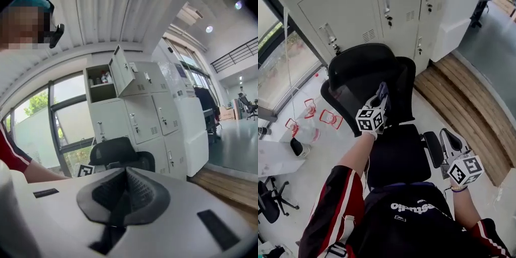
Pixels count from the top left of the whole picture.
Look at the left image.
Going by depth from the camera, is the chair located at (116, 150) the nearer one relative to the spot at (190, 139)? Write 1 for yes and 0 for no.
1
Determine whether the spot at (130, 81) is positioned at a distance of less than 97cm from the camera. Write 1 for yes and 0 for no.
1
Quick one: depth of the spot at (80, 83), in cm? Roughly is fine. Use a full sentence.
Measured from the camera, the spot at (80, 83) is 130cm away.
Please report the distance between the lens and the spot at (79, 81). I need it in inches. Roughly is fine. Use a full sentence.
The distance between the lens and the spot at (79, 81) is 51in.
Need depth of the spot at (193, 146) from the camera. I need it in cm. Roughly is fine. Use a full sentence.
The camera is separated from the spot at (193, 146) by 77cm.
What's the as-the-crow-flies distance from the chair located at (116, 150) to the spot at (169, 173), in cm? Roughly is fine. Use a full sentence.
In the real scene, the chair located at (116, 150) and the spot at (169, 173) are separated by 70cm, point to point.
